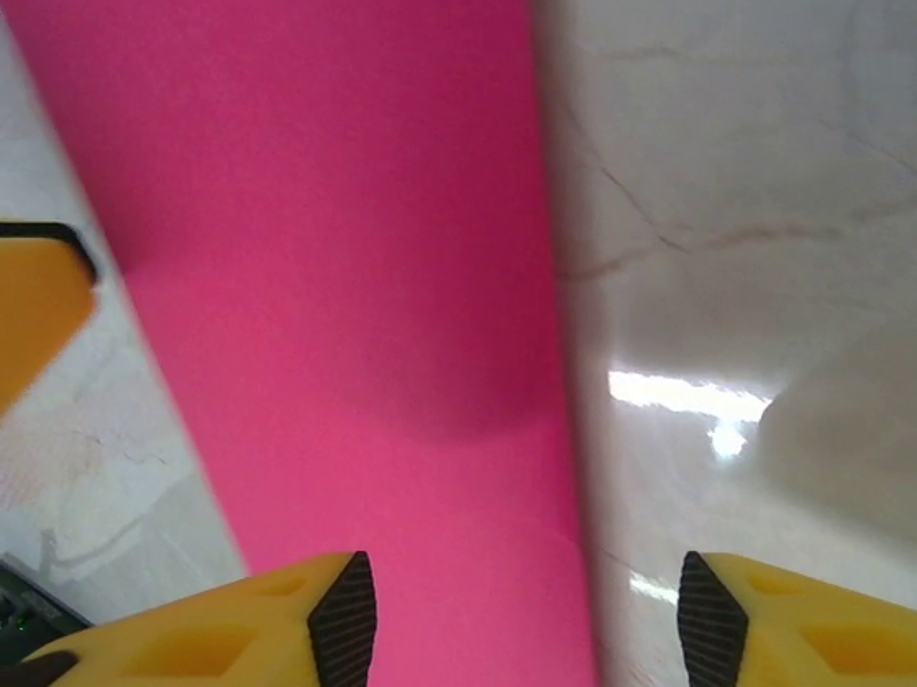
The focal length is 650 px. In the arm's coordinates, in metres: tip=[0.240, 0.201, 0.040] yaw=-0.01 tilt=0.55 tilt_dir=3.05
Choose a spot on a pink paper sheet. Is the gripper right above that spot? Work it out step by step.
Pink paper sheet: pixel (301, 128)
Going straight down, the gripper lands at: (620, 470)
Offset right in the picture ≈ -0.068 m
Offset up in the picture ≈ 0.058 m
Picture right, in the arm's axes = (cos(yaw), sin(yaw)) = (cos(-0.01), sin(-0.01)) = (1.000, -0.010)
Picture up, in the arm's axes = (-sin(yaw), cos(yaw)) = (0.010, 1.000)
Move = offset right × picture right + offset up × picture up = -0.068 × (1.000, -0.010) + 0.058 × (0.010, 1.000) = (-0.067, 0.059) m
Target = tip + move = (0.240, 0.201) + (-0.067, 0.059) = (0.173, 0.260) m
Distance to move = √((-0.067)² + 0.059²) = 0.089 m
Lined up (within 0.02 m)? 0.089 ≥ 0.02, so no
